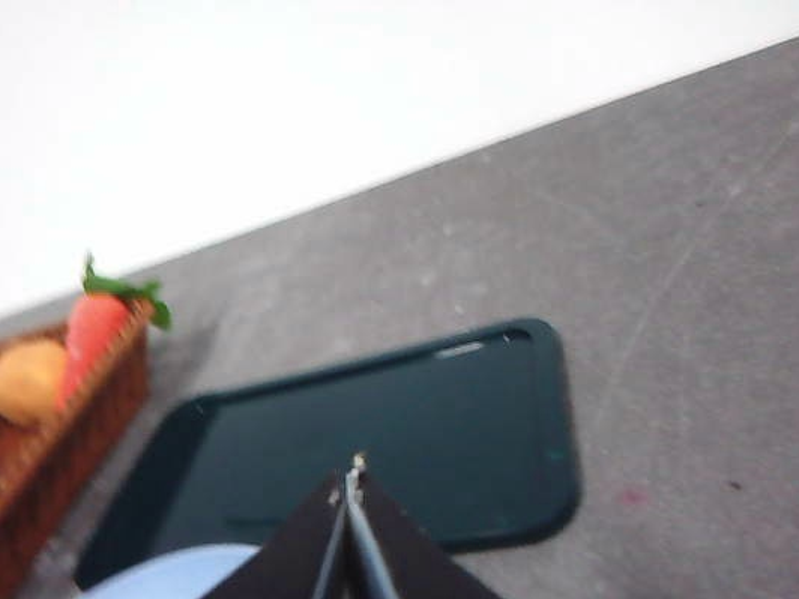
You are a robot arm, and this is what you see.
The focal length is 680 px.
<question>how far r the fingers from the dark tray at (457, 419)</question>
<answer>I'd put it at 228mm.</answer>
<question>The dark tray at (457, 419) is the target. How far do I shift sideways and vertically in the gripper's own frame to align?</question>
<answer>Go 58mm to the right and 86mm down.</answer>
